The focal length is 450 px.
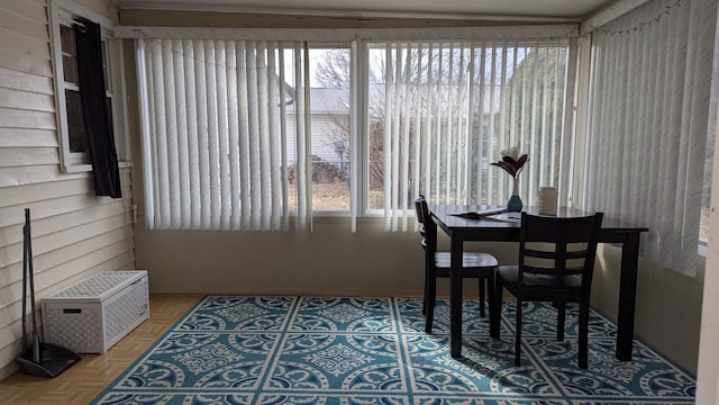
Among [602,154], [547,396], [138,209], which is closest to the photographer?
[547,396]

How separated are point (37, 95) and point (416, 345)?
2.79 m

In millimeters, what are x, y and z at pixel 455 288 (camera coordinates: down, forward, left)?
(515, 2693, -575)

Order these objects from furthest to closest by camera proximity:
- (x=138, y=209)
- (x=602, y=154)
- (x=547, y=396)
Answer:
(x=138, y=209), (x=602, y=154), (x=547, y=396)

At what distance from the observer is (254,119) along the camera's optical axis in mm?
3678

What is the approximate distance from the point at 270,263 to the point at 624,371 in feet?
8.89

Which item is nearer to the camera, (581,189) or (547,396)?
(547,396)

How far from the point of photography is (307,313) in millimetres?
3465

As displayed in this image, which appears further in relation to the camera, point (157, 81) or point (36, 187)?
point (157, 81)

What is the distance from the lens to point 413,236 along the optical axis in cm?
388

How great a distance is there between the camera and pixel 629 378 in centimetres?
248

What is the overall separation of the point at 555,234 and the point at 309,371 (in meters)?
1.57

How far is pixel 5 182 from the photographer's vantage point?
242 cm

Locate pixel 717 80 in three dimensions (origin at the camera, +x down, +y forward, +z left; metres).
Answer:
(-0.62, 2.28, -1.81)

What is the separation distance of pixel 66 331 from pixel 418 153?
8.99ft

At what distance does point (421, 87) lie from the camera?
367 centimetres

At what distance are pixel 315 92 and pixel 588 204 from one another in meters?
2.35

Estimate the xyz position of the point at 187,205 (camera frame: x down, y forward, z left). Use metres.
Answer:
(0.02, 3.78, 1.45)

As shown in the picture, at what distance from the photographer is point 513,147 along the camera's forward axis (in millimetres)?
3207

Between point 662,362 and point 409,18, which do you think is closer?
point 662,362

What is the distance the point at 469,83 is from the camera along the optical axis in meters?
3.65

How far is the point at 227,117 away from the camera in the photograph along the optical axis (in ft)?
12.1

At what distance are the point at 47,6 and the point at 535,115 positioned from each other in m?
3.50
